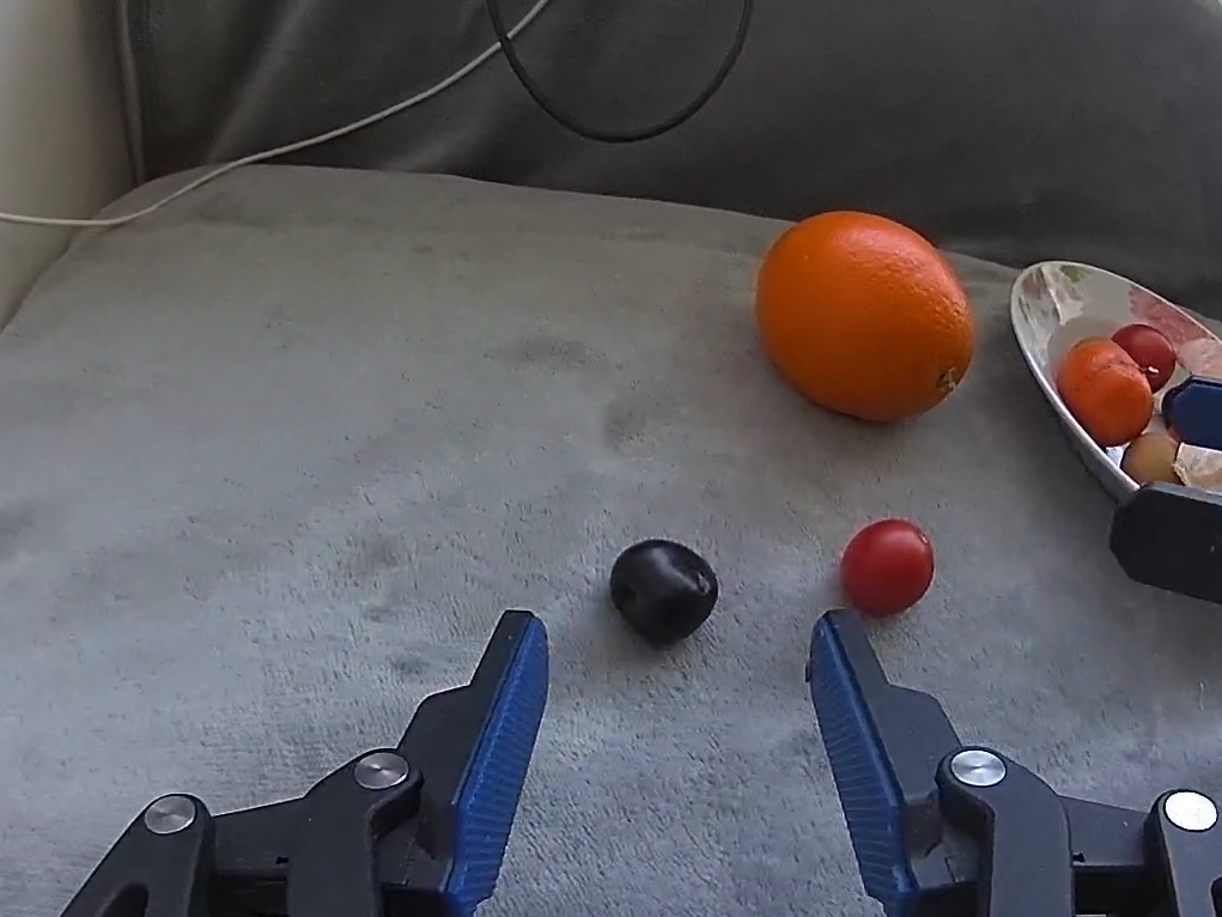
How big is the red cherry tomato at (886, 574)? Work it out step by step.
Actual size ≈ 2.4 cm
Edges: (886, 520), (886, 615)
Size in the image = 615 − 520 = 95 px
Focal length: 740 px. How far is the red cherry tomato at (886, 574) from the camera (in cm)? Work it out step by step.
Depth = focal length × actual size ÷ size in the image = 740 × 2.4 ÷ 95 = 18.7 cm
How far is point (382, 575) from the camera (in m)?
0.160
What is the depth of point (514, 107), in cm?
28.8
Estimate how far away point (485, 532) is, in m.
0.176
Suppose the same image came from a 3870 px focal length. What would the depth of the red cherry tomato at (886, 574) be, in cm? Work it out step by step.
Depth = focal length × actual size ÷ size in the image = 3870 × 2.4 ÷ 95 = 97.8 cm
